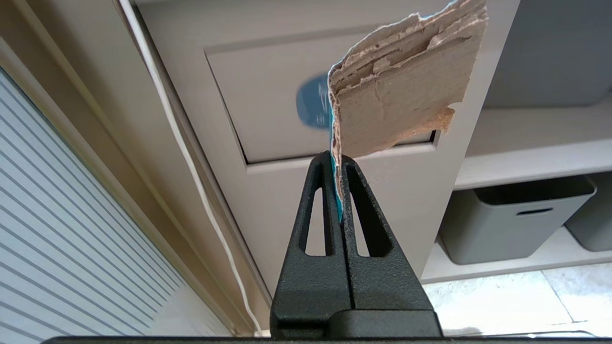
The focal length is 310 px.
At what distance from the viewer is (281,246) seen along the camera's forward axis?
2.234 feet

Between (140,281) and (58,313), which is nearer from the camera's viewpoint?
(58,313)

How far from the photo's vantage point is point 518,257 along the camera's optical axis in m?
0.873

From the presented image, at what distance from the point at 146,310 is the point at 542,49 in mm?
821

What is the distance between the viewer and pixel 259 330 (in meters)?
0.852

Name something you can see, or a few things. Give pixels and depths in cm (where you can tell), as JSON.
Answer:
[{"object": "torn brown cardboard scrap", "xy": [401, 90]}, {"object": "blue oval sticker", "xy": [311, 102], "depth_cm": 42.0}, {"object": "built-in trash bin", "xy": [268, 96], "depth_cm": 40.5}]

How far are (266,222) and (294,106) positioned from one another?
26.7 cm

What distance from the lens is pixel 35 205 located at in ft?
0.943

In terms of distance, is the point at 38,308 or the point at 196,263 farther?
the point at 196,263

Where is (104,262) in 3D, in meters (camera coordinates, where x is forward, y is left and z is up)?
(0.373, 0.242, -0.104)

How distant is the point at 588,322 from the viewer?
2.641ft

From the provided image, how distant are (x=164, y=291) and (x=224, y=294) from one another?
0.236m

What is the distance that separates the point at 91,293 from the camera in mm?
352

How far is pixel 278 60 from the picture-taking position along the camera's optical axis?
0.363 m

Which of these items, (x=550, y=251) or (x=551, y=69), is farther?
(x=550, y=251)

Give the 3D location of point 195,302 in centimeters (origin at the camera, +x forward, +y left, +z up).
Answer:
(59.2, 21.1, -24.2)

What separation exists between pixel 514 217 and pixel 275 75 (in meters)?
0.640

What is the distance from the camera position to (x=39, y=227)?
0.958 ft
